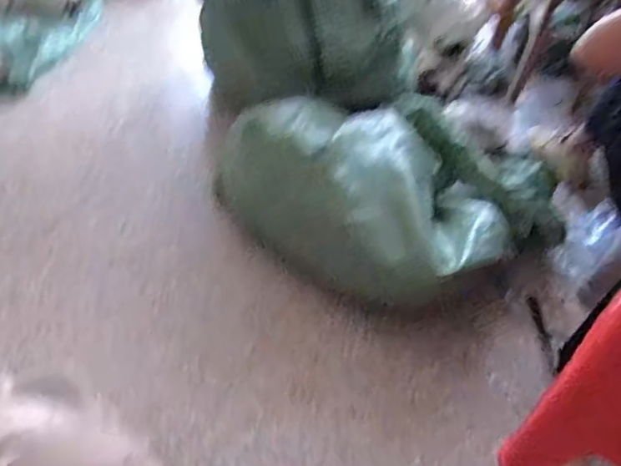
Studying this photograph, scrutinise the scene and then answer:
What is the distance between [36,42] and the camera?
1.799 m

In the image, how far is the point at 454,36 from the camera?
1.539 meters

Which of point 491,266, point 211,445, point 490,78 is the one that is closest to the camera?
point 211,445

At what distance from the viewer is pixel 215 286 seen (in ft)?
3.930

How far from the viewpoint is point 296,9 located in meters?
1.270

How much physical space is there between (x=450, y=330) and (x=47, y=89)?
53.03 inches

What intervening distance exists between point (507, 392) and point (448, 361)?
0.120 meters

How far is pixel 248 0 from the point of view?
1355 mm

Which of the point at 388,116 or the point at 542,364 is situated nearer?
the point at 542,364

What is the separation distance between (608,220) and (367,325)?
0.644 m

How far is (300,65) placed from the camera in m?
1.326

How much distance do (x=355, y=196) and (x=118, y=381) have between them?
56.7cm

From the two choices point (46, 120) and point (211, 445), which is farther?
point (46, 120)

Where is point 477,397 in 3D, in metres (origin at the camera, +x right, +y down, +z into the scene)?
(0.314, 0.310, 1.054)

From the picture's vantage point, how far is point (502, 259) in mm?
1181

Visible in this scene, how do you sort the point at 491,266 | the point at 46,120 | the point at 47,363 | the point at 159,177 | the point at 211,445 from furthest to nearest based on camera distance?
the point at 46,120 → the point at 159,177 → the point at 491,266 → the point at 47,363 → the point at 211,445

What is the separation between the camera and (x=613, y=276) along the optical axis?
3.795 ft

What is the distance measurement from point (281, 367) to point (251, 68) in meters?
0.789

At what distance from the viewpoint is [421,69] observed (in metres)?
1.623

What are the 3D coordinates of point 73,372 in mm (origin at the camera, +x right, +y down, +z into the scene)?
(-441, 261, 1045)

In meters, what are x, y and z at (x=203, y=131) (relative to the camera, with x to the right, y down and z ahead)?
(-0.298, -0.282, 1.561)

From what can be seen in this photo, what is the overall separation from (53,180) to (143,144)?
0.816ft
